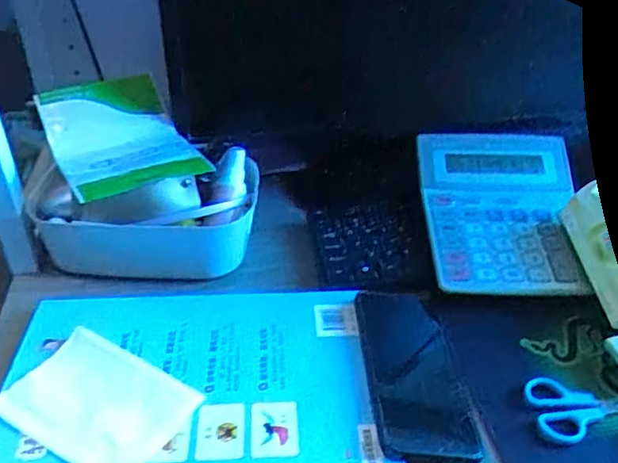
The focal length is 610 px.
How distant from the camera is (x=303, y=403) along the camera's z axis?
0.466 meters

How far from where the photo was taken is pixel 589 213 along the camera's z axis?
0.568 metres

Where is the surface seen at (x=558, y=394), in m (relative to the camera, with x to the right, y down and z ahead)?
(0.196, 0.128, 0.480)

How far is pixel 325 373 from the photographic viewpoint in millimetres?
487

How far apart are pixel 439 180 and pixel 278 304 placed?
0.224 m

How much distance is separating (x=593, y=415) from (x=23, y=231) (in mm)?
527

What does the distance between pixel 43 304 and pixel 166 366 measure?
0.140 m

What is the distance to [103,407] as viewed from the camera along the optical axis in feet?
1.495

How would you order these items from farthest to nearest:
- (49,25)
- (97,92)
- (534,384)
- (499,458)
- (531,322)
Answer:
(49,25)
(97,92)
(531,322)
(534,384)
(499,458)

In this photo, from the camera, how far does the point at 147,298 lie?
0.557 meters

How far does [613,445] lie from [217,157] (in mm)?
412

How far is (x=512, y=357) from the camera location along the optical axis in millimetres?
512

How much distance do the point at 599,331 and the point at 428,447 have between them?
0.663 ft

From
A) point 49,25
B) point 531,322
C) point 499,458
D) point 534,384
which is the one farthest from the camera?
point 49,25

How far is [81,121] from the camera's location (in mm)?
578

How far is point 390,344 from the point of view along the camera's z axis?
0.515 metres

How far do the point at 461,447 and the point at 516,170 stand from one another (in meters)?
0.335

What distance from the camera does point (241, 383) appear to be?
0.479 m

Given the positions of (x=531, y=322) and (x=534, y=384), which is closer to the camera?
(x=534, y=384)

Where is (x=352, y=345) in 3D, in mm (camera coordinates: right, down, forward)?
(37, 96, 513)

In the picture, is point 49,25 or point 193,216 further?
point 49,25

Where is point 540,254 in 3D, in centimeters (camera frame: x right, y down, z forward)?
(22.1, 2.2, 58.3)

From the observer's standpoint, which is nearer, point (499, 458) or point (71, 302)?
point (499, 458)
